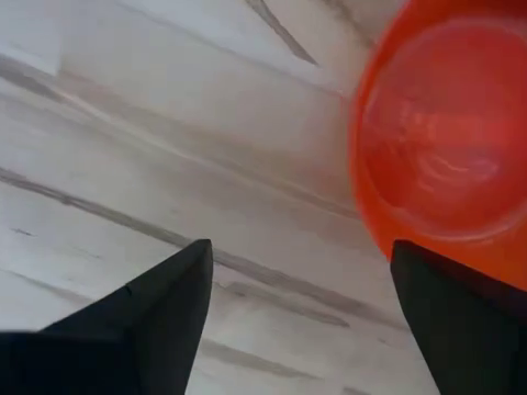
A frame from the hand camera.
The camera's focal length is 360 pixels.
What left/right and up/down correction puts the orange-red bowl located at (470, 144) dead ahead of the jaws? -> Roughly 0.071 m right and 0.026 m up.
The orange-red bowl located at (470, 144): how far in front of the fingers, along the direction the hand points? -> Close to 0.047 m.
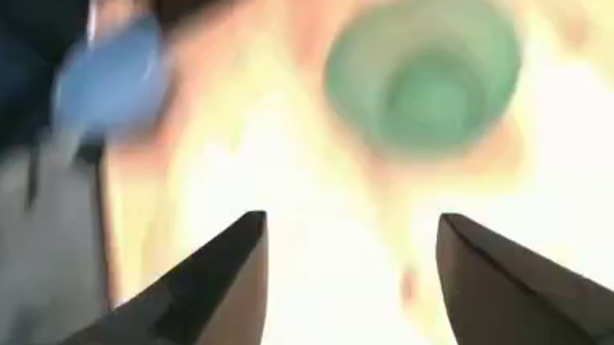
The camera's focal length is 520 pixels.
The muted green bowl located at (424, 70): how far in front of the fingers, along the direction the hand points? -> Close to 0.399 m.
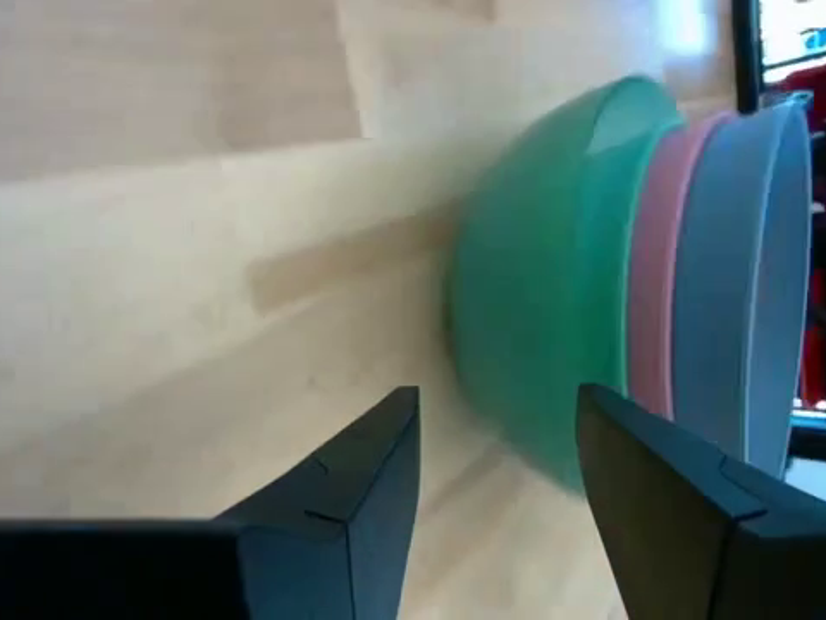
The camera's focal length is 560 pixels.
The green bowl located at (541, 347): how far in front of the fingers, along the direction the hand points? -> Close to 0.063 m.
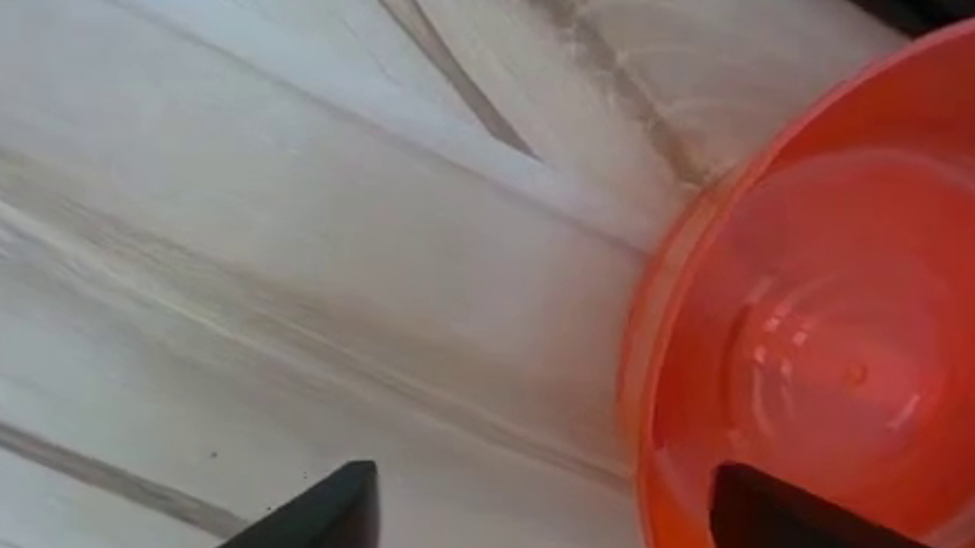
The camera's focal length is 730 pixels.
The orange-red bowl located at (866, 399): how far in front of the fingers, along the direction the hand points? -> Close to 0.035 m.
